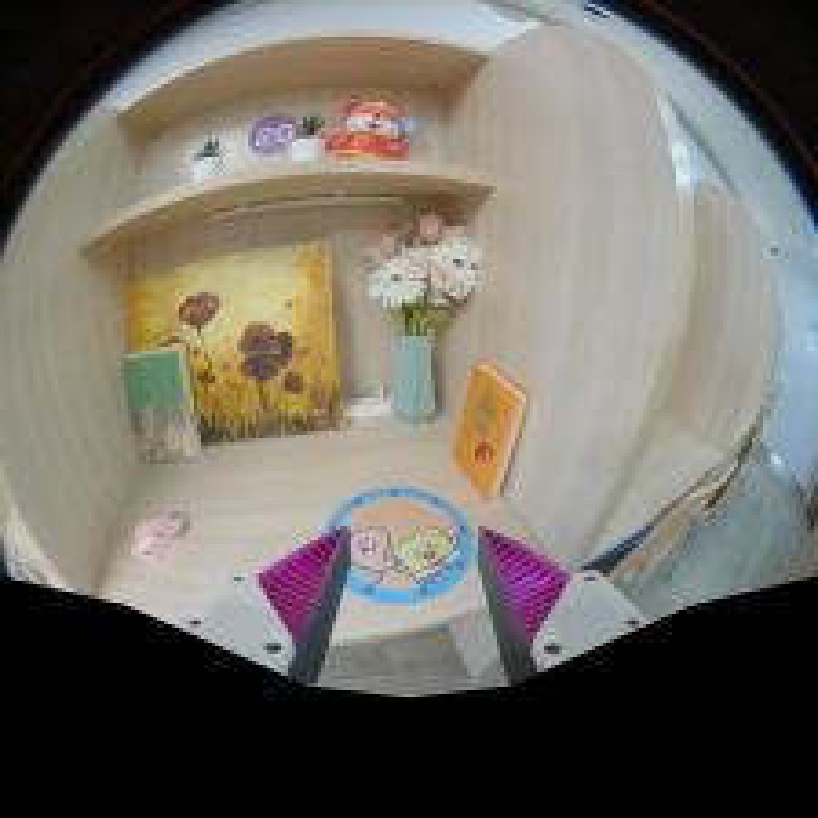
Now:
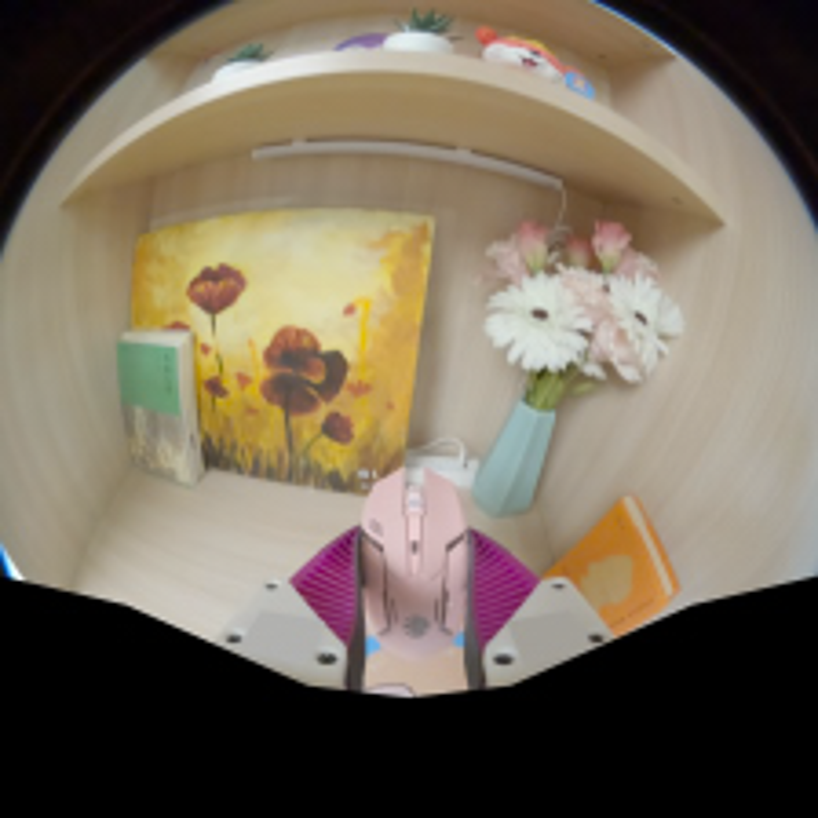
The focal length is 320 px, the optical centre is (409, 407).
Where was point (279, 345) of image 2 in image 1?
[248, 336]
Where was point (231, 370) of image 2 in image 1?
[217, 361]
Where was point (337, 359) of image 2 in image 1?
[286, 337]
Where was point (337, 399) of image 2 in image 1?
[290, 363]
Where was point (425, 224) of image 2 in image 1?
[323, 245]
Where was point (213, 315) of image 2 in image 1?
[199, 328]
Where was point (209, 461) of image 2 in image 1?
[206, 437]
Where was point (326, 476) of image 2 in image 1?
[292, 421]
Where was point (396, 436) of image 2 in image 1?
[332, 378]
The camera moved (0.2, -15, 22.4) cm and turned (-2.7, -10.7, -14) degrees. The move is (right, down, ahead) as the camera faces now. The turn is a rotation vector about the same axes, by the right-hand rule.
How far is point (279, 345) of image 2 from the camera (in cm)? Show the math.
Same point in image 1: (248, 336)
Lens distortion: too large to triangulate
Depth by eye ≈ 38.7 cm
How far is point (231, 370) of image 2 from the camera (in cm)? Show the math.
Same point in image 1: (217, 361)
Lens distortion: too large to triangulate
Depth by eye ≈ 40.0 cm
